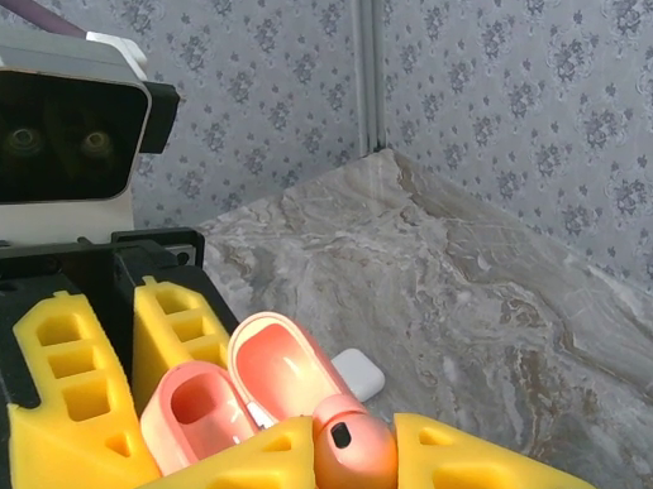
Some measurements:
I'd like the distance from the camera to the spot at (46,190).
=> 14.7 centimeters
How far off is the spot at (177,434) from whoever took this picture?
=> 10.6 centimeters
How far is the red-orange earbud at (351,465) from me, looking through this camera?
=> 7.9 centimeters
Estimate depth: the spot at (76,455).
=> 10.7 centimeters
